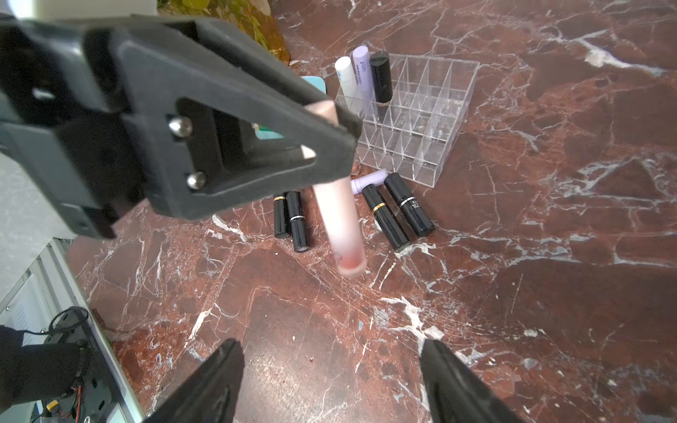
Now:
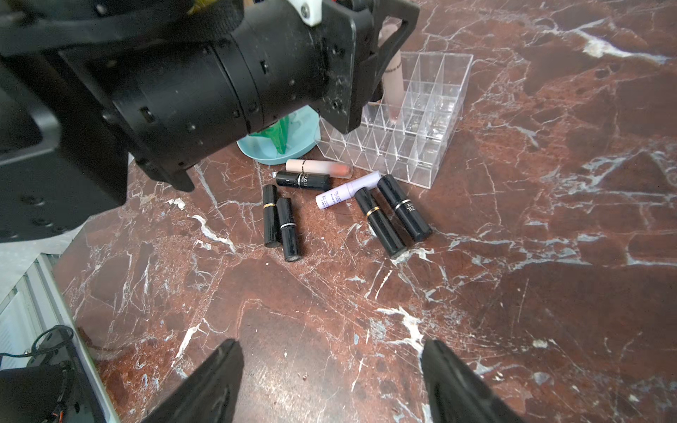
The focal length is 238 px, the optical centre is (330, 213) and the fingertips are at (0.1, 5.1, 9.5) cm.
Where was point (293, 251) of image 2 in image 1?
[302, 243]
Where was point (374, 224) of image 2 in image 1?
[380, 219]
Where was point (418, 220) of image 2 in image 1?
[422, 217]
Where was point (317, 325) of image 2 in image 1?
[323, 311]
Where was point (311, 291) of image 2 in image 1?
[319, 280]
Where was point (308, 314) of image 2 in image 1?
[315, 302]
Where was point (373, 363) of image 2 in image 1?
[376, 347]
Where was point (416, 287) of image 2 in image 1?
[418, 279]
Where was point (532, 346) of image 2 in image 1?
[523, 335]
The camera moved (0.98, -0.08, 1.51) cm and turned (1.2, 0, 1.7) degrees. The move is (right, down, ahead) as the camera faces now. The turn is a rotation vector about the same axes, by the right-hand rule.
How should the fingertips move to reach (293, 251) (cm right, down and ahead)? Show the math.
Same point in image 1: (302, 243)
Lens distortion: small
Corrected for the turn = (302, 243) rotated by (-1.2, 0, -1.7) degrees = (303, 249)
Parallax in x = 303 - 293 = 10 px
Pixels from centre = 303 - 330 = -27 px
Depth = (focal length * move right - pixels from centre * move ahead) / parallax = (238 * 0.98 - (-27) * 1.51) / 10 = (233.24 - (-40.77)) / 10 = 274.01 / 10 = 27.4 cm
Right of the camera ≈ -4.2 cm
Down from the camera ≈ 4.1 cm
From the fingertips = (right, down, depth) - fingertips = (-4.2, 4.1, 27.4) - (0.1, 5.1, 9.5) = (-4.3, -1.0, 17.9) cm
If I closed now, would that point be between the fingertips? no
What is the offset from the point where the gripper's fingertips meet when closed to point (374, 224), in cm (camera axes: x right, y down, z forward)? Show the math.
Same point in image 1: (380, 219)
Lens distortion: small
Corrected for the turn = (380, 219) rotated by (-1.2, 0, -1.7) degrees = (380, 223)
Parallax in x = 380 - 374 = 6 px, too small to triangulate
Depth by eye ≈ 25.0 cm
Right of the camera = (x - centre x) * depth / focal length = (374 - 330) * 25.0 / 238 = 4.6 cm
Down from the camera = (y - centre y) * depth / focal length = (224 - 213) * 25.0 / 238 = 1.2 cm
From the fingertips = (right, down, depth) - fingertips = (4.6, 1.2, 25.0) - (0.1, 5.1, 9.5) = (4.5, -3.9, 15.5) cm
If I closed now, would that point be between the fingertips? no
